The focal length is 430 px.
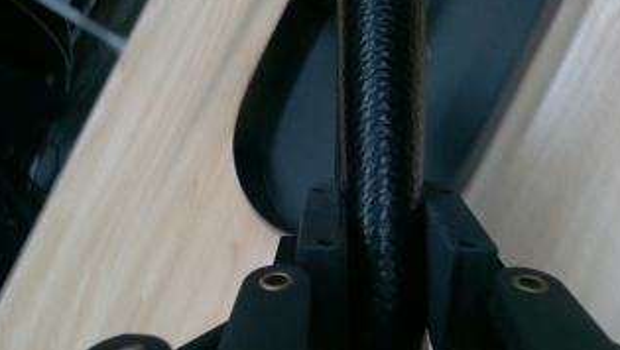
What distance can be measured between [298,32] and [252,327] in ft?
0.871

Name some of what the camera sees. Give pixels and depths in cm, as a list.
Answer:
- black braided rod [382,103]: 9.7 cm

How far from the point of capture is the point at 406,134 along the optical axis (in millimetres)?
96

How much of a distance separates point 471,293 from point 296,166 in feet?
0.700

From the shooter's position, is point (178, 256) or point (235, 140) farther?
point (178, 256)

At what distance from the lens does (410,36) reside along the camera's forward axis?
10.1 cm

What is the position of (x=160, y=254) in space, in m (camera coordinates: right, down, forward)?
(-0.113, 0.061, 0.329)

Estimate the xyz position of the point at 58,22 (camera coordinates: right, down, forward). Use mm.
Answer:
(-857, -520, 1528)

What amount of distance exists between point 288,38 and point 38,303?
1.068 feet

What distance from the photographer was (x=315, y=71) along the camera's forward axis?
11.67 inches

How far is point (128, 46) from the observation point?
1.403ft

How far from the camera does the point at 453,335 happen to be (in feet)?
0.253

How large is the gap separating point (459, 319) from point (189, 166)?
29.0cm

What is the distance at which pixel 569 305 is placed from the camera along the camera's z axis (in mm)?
63

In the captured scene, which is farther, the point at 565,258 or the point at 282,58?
the point at 282,58

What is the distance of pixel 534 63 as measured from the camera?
22.1 cm

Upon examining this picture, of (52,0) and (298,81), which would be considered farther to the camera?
(52,0)

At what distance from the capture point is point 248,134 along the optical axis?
283mm
